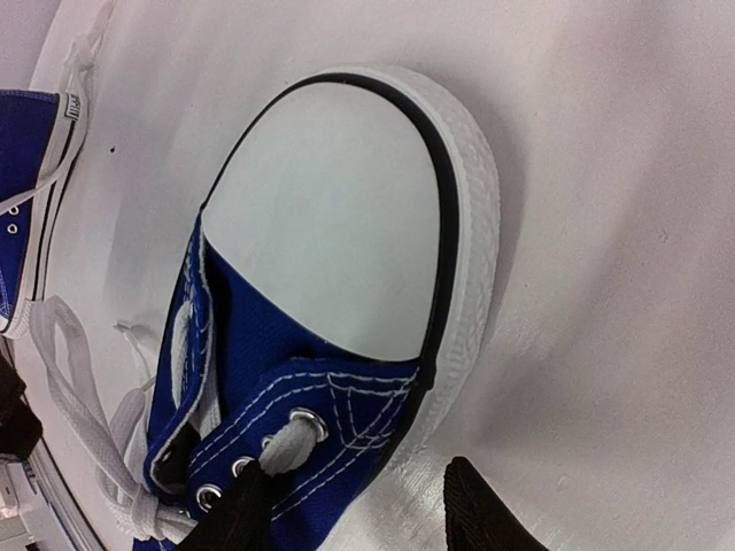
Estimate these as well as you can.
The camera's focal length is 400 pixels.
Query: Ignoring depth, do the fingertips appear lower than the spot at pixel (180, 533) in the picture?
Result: no
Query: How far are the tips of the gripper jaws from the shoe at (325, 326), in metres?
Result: around 0.049 m
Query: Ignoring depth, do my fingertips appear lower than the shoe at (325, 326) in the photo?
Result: yes
